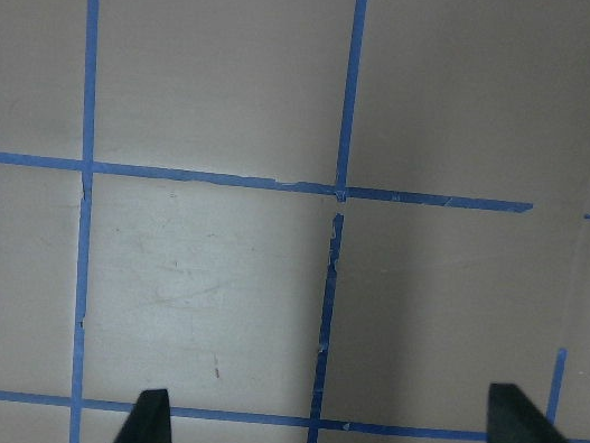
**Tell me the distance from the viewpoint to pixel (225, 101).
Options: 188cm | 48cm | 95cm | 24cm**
48cm

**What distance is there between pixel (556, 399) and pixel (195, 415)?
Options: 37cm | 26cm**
37cm

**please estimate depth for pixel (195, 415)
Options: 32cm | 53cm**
53cm

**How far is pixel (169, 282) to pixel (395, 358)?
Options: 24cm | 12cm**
24cm

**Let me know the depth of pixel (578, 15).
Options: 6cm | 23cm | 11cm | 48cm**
48cm

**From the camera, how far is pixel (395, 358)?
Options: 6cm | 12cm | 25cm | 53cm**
53cm

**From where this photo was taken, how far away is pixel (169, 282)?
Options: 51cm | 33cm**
51cm

